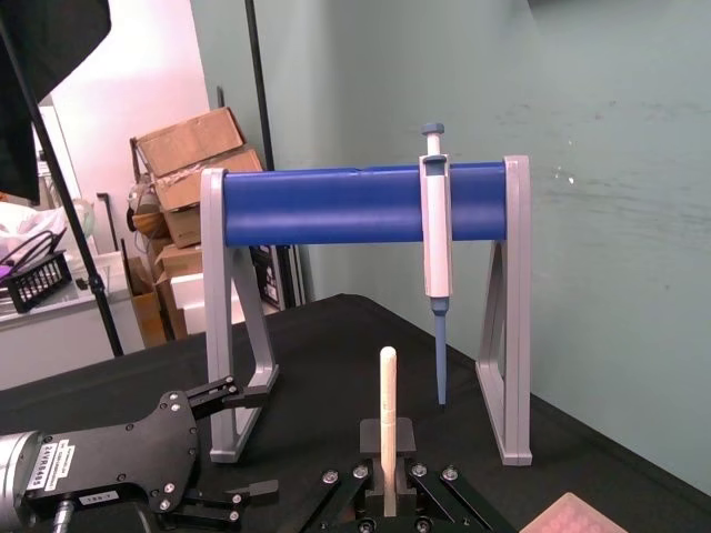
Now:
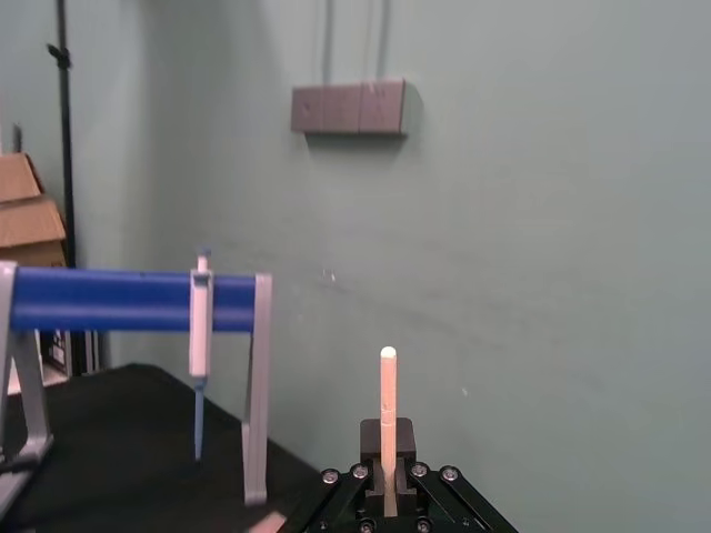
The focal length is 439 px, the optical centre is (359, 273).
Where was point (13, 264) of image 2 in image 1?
[221, 171]
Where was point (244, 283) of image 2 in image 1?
[488, 171]
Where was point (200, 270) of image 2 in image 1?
[432, 154]
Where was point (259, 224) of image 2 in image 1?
[463, 129]
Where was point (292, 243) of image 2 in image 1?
[510, 144]
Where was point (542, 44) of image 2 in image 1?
out of view
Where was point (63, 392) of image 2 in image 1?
[282, 321]
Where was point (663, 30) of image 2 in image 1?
out of view
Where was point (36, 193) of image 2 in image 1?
[239, 143]
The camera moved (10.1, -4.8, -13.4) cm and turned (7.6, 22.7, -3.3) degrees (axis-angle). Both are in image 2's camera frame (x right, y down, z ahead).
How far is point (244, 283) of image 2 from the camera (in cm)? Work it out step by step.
In image 1: (488, 171)
Lens distortion: small
Without the rotation = (488, 171) rotated by (-7.6, -22.7, 3.3) degrees = (313, 236)
Disparity in x = 313 − 244 = 69 px
Pixels from centre = 313 − 359 = -46 px
Depth = (focal length × move right − pixels from centre × move ahead) ÷ disparity = (439 × 10.1 − (-46) × (-13.4)) ÷ 69 = (4433.9 − 616.4) ÷ 69 = 3817.5 ÷ 69 = 55.3 cm
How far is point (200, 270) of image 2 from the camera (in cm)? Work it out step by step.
In image 1: (432, 154)
Lens distortion: small
Without the rotation = (432, 154) rotated by (-7.6, -22.7, 3.3) degrees = (261, 214)
Disparity in x = 261 − 200 = 61 px
Pixels from centre = 261 − 359 = -98 px
Depth = (focal length × move right − pixels from centre × move ahead) ÷ disparity = (439 × 10.1 − (-98) × (-13.4)) ÷ 61 = (4433.9 − 1313.2) ÷ 61 = 3120.7 ÷ 61 = 51.2 cm
